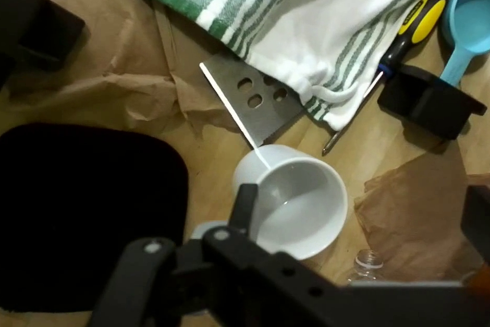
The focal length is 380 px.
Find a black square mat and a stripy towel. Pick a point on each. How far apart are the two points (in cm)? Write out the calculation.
Black square mat: at (82, 215), depth ≈ 32.7 cm
Stripy towel: at (316, 27), depth ≈ 35.4 cm
Gap across the image ≈ 26.3 cm
Depth gap = 35.4 - 32.7 = 2.7 cm
Distance = sqrt(gap across the image^2 + depth gap^2) = sqrt(26.3^2 + 2.7^2) = 26.4 cm
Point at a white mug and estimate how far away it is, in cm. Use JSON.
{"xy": [310, 205], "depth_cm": 33.3}
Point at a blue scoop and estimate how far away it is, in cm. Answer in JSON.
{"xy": [482, 17], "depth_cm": 39.8}
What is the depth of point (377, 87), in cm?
39.7
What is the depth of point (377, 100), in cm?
39.9
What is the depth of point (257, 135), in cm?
34.9
